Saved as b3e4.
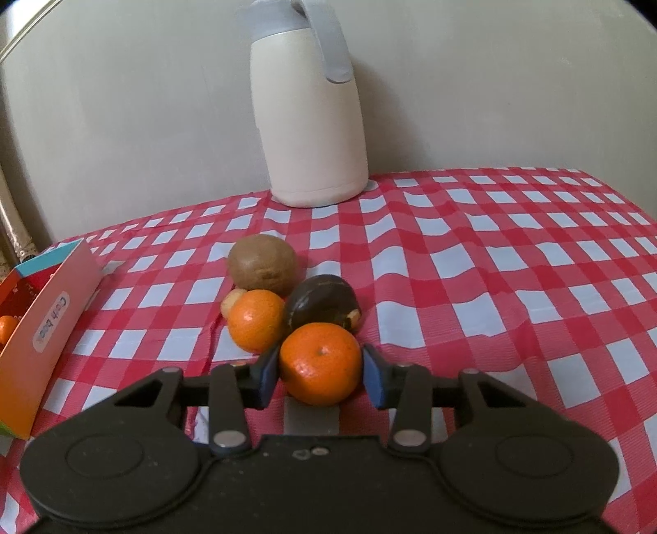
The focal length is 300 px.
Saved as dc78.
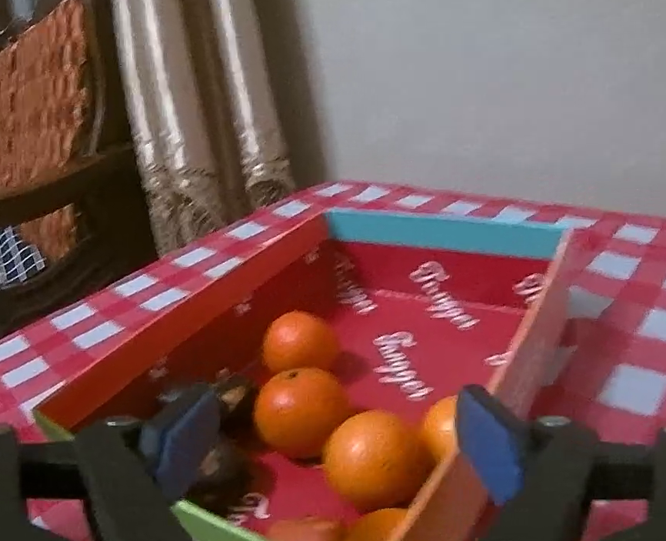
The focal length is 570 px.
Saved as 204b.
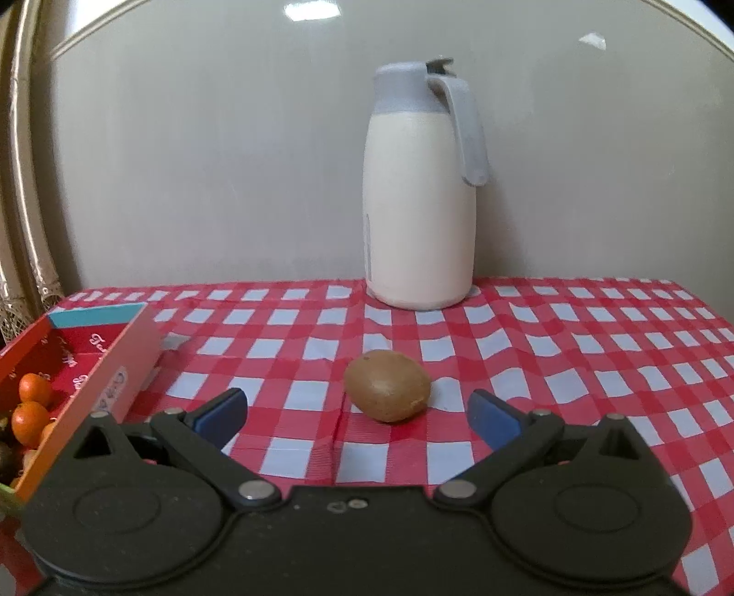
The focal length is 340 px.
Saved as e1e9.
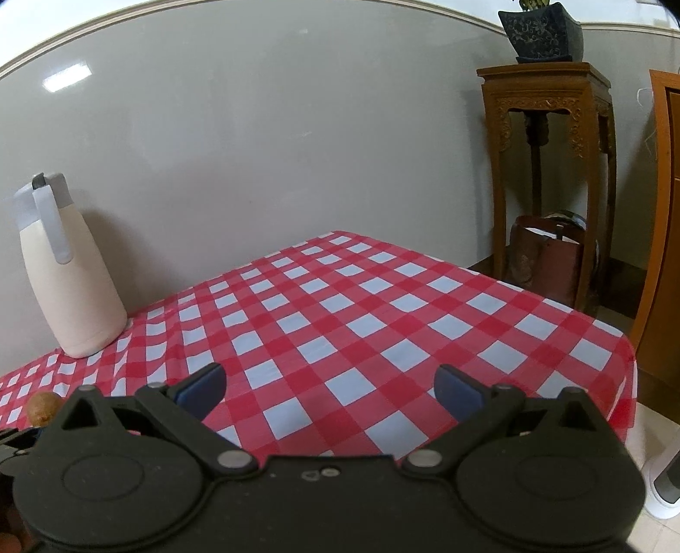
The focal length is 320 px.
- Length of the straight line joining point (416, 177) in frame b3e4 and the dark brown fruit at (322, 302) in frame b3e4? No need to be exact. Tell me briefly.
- I'd say 294mm.
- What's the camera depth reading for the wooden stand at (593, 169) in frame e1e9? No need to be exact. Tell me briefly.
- 486mm, roughly.
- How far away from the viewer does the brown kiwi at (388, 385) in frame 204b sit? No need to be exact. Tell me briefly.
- Its depth is about 211mm.
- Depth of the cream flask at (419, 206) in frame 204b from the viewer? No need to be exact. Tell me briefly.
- Depth: 311mm.
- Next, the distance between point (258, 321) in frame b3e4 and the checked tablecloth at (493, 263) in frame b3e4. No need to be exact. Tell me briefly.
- 182mm
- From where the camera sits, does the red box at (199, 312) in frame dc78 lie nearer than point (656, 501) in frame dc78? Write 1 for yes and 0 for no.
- 0
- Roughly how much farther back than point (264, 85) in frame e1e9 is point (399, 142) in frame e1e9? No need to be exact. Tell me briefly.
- Close to 174mm.
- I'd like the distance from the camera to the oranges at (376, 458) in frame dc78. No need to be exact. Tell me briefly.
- 191mm, roughly.
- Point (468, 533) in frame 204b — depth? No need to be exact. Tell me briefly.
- Depth: 45mm.
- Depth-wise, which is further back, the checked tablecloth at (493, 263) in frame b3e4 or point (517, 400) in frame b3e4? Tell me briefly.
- The checked tablecloth at (493, 263) in frame b3e4 is further away.
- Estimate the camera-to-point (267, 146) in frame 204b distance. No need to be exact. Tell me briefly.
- 422mm, roughly.
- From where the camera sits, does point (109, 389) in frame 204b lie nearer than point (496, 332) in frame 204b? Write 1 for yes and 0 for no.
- 1
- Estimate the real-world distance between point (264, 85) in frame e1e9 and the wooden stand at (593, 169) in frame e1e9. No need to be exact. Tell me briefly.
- ~669mm
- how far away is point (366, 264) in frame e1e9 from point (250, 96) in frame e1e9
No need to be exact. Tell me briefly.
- ~364mm
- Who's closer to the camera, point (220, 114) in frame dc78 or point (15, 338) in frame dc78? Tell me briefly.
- Closer: point (15, 338) in frame dc78
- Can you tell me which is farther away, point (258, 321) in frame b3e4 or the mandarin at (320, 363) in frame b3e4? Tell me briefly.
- That's point (258, 321) in frame b3e4.
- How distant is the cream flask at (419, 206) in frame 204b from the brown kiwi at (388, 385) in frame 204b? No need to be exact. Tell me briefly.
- Somewhere around 181mm.
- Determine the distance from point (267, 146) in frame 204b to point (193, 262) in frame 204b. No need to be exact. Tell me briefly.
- They're about 224mm apart.
